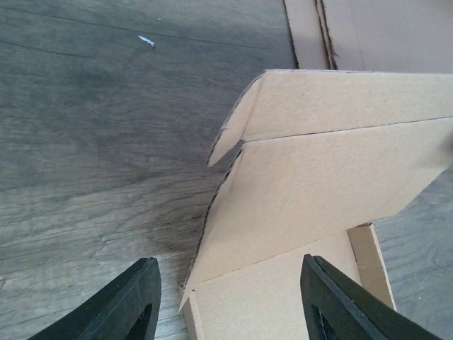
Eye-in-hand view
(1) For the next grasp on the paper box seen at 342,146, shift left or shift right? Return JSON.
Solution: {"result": "right"}
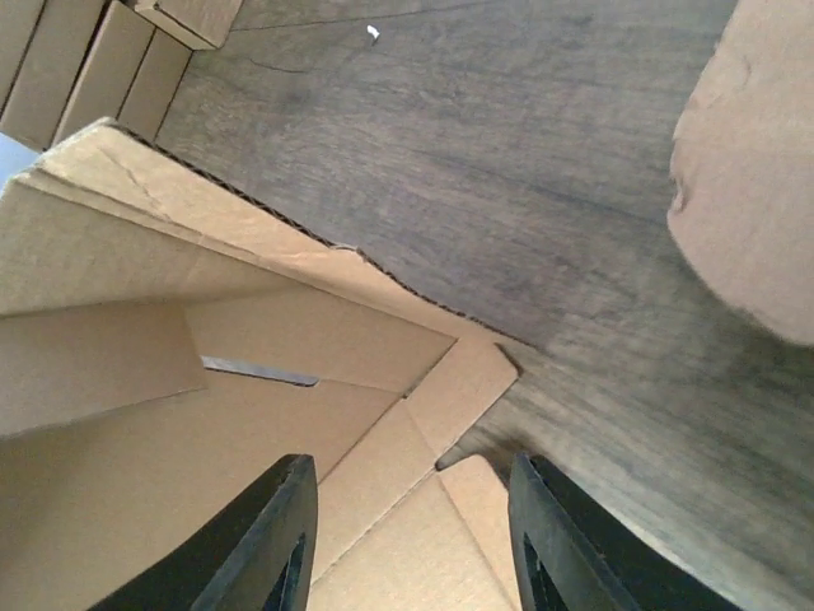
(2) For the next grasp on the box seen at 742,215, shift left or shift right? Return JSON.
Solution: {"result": "right"}
